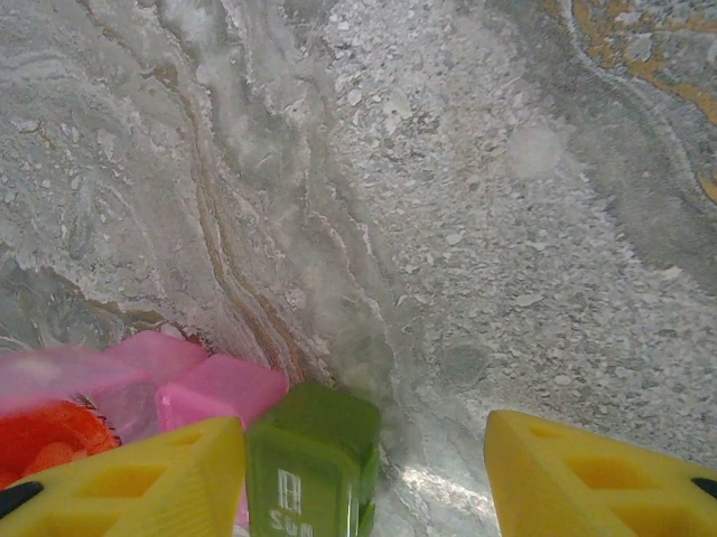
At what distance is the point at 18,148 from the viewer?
0.167 metres

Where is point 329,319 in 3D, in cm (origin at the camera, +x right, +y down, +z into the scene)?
(-0.9, 1.4, 12.4)

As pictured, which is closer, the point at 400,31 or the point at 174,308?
the point at 400,31

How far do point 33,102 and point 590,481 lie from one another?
20.9 cm

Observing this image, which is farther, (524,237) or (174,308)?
(174,308)

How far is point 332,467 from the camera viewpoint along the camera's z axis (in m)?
0.090

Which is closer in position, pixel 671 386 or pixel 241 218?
pixel 671 386

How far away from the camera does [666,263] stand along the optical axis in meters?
0.093

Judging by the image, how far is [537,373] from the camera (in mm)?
105

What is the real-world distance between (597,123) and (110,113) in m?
0.149

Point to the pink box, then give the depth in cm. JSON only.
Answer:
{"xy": [214, 386], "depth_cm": 11.1}

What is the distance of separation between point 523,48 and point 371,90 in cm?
3.8

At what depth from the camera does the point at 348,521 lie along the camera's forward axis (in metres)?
0.095

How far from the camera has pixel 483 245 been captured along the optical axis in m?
0.107

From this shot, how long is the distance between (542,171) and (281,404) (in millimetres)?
83

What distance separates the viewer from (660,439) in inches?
3.81

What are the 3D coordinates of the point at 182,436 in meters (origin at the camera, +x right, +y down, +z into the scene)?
(-0.033, 0.031, 0.080)

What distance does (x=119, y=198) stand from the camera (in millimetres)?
150
